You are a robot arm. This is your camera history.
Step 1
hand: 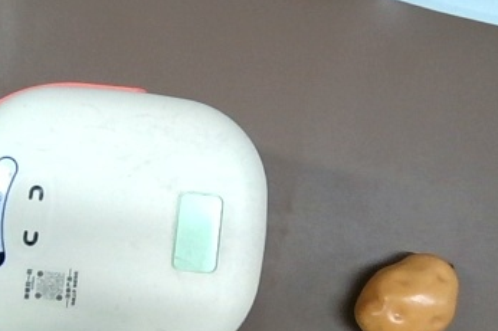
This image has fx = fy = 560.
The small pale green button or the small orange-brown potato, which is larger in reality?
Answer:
The small orange-brown potato
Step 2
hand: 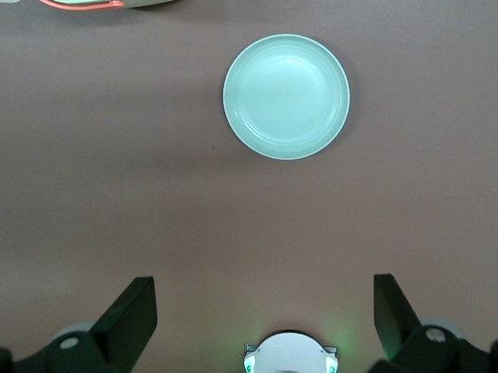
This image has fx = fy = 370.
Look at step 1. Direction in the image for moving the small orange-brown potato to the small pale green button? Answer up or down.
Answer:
Up
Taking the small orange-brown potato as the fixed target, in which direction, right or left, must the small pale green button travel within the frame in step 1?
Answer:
Right
